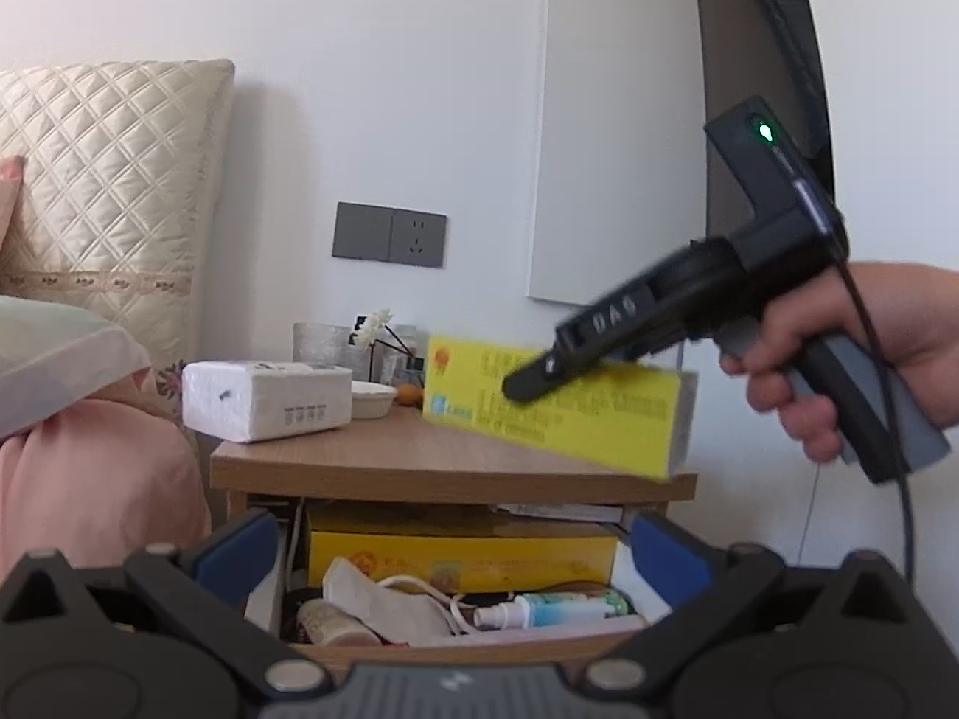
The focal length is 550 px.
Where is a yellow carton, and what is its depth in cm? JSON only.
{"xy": [626, 417], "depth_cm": 26.8}
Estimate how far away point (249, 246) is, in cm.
76.7
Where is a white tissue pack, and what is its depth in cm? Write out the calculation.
Position in the image: (228, 400)
Opposite edges: (267, 363), (267, 439)
Size in pixels = 439 - 363 = 76 px
Actual size: about 6.0 cm
Depth = focal length * actual size / size in pixels = 550 * 6.0 / 76 = 43.4 cm
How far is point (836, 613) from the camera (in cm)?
6.2
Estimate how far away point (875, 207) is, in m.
0.537
